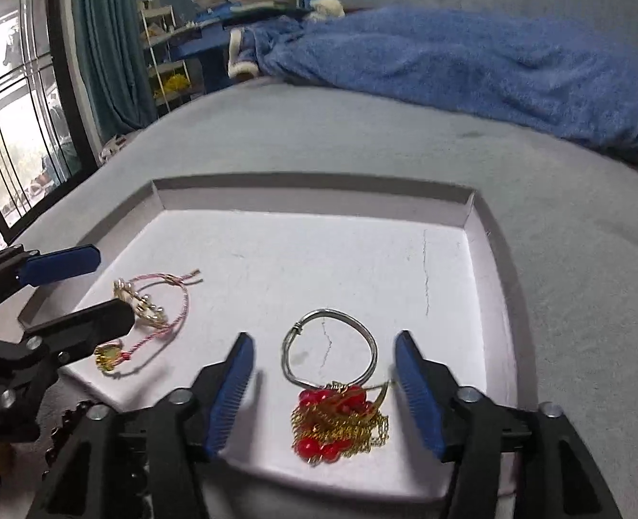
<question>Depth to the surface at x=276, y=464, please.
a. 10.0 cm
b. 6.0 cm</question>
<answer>a</answer>
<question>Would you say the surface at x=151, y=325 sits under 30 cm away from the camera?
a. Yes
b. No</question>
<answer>a</answer>
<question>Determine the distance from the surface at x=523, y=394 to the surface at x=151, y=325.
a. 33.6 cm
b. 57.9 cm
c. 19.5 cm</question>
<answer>c</answer>
